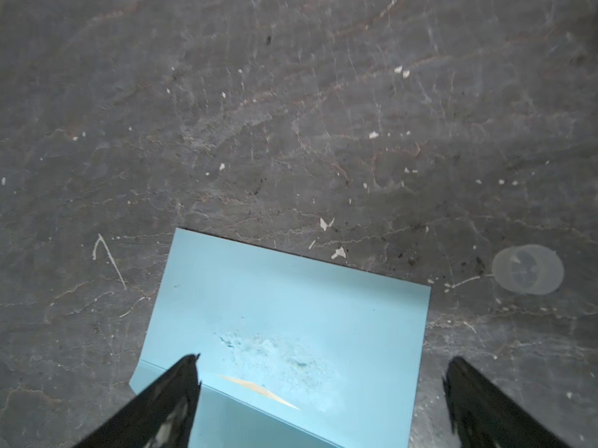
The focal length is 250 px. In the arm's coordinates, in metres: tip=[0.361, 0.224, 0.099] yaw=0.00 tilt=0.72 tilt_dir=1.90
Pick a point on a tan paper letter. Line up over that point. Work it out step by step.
Tan paper letter: pixel (261, 389)
Going straight down, the gripper lands at: (355, 326)
Offset right in the picture: about -0.072 m
Offset up in the picture: about -0.044 m
Picture right, in the arm's axes = (cos(yaw), sin(yaw)) = (cos(0.00), sin(0.00)) = (1.000, 0.000)
Picture up, in the arm's axes = (-sin(yaw), cos(yaw)) = (0.000, 1.000)
Move = offset right * picture right + offset up * picture up = -0.072 * (1.000, 0.000) + (-0.044) * (0.000, 1.000) = (-0.072, -0.044) m
Goal = tip + move = (0.361, 0.224) + (-0.072, -0.044) = (0.289, 0.180) m
Length of the move = sqrt((-0.072)^2 + (-0.044)^2) = 0.084 m
Lined up before the move (within 0.02 m)? 0.084 >= 0.02, so no
